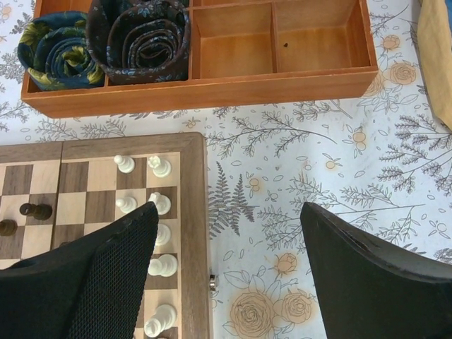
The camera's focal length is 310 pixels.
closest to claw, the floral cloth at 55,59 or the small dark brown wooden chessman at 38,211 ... The small dark brown wooden chessman
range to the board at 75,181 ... 30 cm
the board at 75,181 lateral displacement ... Left: 15 cm
